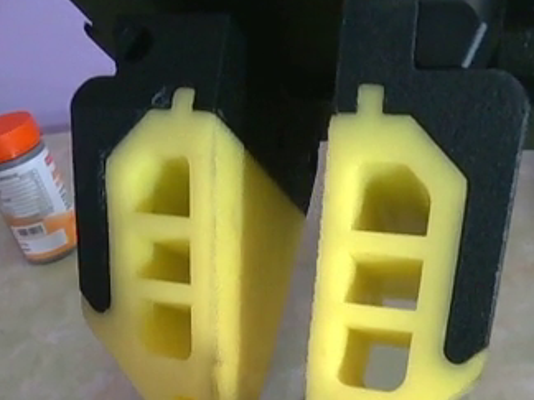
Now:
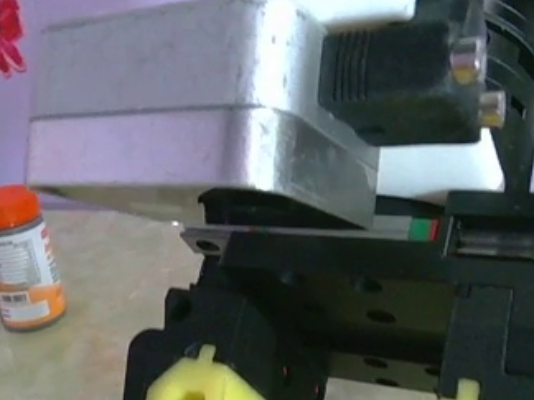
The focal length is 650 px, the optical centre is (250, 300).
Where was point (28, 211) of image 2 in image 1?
[29, 139]
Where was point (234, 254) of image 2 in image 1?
moved
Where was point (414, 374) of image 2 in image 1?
moved
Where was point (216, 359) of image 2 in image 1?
moved
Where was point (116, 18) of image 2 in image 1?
moved
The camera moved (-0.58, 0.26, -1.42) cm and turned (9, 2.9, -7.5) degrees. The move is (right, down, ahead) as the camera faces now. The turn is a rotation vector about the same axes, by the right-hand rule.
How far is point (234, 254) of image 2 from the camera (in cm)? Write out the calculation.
In image 1: it moved, so can't triangulate
Estimated depth ≈ 14.2 cm
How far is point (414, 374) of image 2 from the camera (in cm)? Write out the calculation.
In image 1: it moved, so can't triangulate
Estimated depth ≈ 16.3 cm
